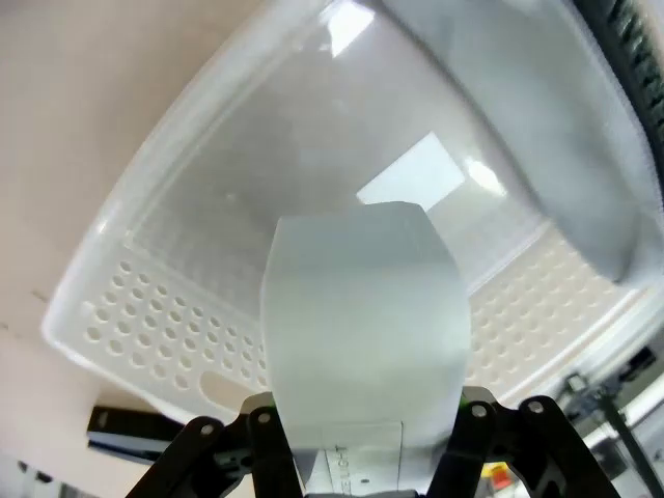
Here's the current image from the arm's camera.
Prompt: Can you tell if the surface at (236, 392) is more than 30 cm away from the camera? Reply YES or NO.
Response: NO

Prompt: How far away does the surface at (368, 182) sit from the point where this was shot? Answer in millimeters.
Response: 186 mm

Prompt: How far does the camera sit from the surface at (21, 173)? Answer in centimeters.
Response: 15.5 cm

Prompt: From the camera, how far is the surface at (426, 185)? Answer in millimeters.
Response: 191 mm

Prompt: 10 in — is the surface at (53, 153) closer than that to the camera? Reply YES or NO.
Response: YES

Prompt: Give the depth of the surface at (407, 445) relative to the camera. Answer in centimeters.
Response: 8.9 cm

